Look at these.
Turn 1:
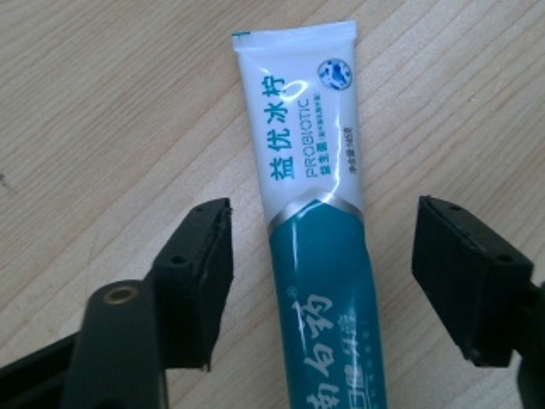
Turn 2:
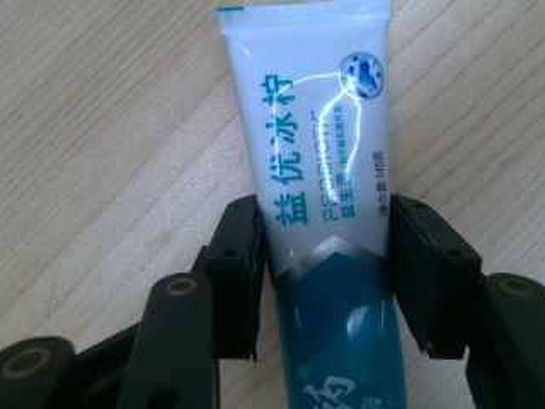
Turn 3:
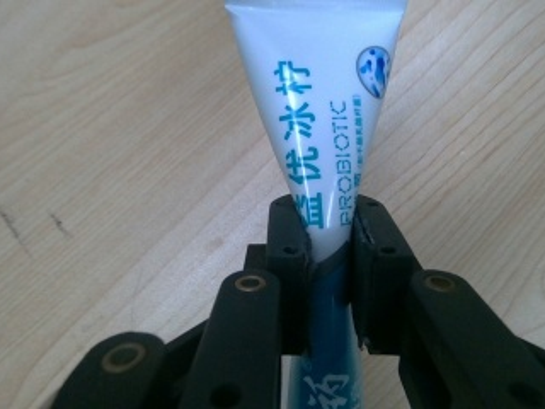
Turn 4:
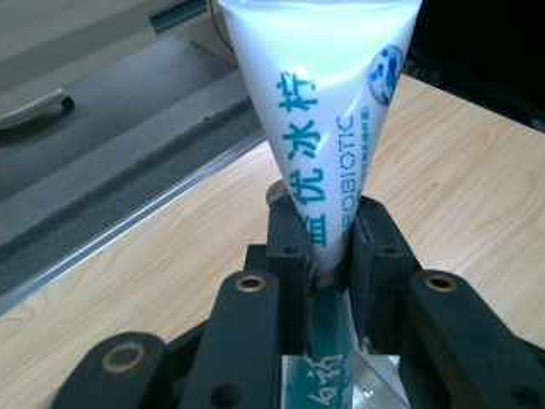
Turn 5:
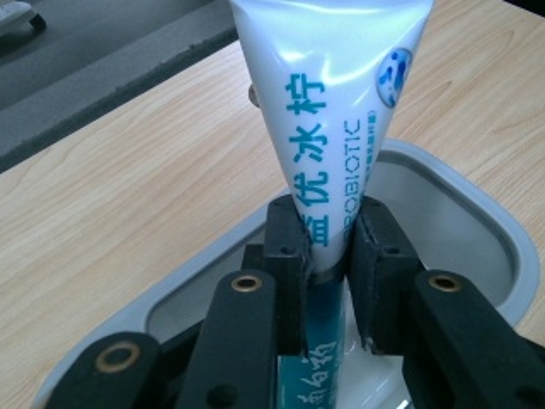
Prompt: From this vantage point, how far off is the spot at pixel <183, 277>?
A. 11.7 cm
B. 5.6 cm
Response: A.

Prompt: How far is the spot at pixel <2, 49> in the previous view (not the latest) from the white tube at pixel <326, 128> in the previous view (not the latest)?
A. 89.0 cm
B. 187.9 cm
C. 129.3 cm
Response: C.

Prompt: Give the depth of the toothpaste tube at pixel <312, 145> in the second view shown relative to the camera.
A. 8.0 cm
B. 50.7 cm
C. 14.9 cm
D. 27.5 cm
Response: A.

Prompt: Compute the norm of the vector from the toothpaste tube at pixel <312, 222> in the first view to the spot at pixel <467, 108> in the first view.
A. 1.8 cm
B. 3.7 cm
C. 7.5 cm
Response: C.

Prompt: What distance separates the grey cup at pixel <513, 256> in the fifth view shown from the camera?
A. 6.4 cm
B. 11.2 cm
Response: B.

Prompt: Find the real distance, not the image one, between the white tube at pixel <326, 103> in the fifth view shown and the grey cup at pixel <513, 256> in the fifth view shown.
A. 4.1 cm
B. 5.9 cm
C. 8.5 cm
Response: C.

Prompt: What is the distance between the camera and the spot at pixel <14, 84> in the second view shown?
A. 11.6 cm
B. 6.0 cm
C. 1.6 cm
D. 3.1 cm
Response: A.

